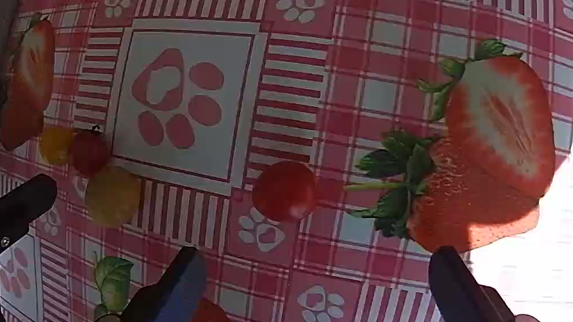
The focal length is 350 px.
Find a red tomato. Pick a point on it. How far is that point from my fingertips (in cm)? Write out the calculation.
Where the fingertips would meet: at (318, 257), depth ~ 12.9 cm
Red tomato: at (284, 190), depth ~ 12.0 cm
Forward = object depth - fingertip depth = 12.0 - 12.9 = -0.9 cm
Right of the fingertips ~ -1.2 cm
Down from the fingertips ~ -2.6 cm
Total distance = sqrt(forward**2 + right**2 + down**2) = sqrt((-0.9)**2 + (-1.2)**2 + (-2.6)**2) = 3.0 cm
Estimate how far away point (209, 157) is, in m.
0.141
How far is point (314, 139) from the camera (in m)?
0.135
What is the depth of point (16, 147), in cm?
15.8
